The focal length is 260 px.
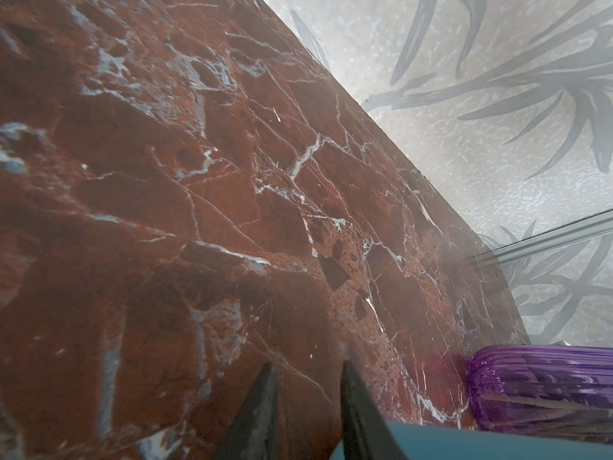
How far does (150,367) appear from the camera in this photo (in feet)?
0.307

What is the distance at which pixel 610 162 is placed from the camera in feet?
1.603

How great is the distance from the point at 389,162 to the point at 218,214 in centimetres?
29.3

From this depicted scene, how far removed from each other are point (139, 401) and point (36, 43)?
5.54 inches

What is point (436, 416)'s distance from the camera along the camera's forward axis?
0.678ft

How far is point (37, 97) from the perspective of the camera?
0.101 metres

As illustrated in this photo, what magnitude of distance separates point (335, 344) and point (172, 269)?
103 millimetres

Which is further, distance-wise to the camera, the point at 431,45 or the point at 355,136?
the point at 431,45

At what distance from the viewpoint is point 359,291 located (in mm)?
198

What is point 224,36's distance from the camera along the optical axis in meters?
0.205

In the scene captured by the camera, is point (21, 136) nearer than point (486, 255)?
Yes

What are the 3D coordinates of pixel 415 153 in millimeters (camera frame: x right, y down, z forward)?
(204, -134, 480)

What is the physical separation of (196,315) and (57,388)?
1.75 inches

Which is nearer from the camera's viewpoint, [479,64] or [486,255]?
[479,64]

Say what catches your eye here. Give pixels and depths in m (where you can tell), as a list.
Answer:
- teal wall [459,442]
- veined slab [181,199]: 0.126 m

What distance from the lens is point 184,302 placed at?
0.110 meters

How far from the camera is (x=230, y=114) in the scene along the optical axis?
17.5cm

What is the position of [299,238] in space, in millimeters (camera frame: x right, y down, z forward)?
(-5, 5, 174)
